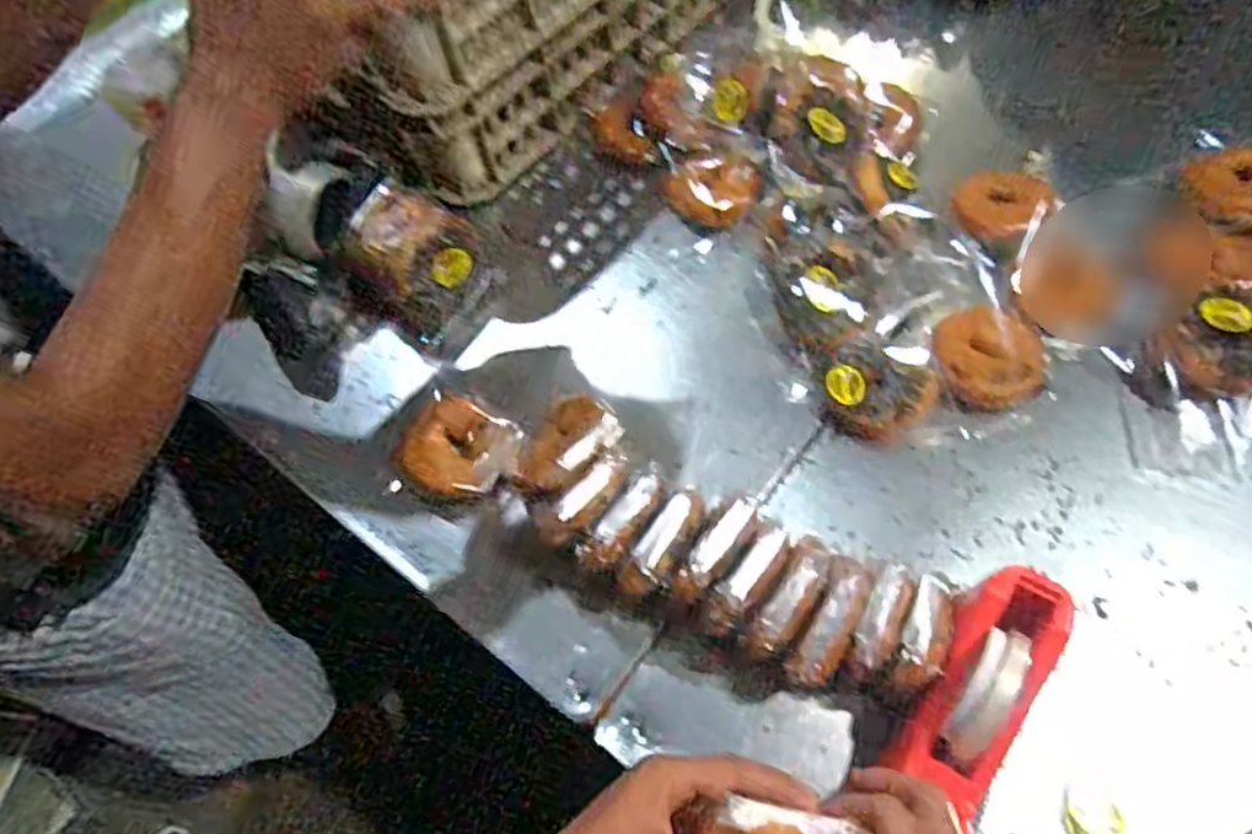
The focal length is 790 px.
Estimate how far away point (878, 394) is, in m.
0.70
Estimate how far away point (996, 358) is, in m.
0.70
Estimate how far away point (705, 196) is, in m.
0.82
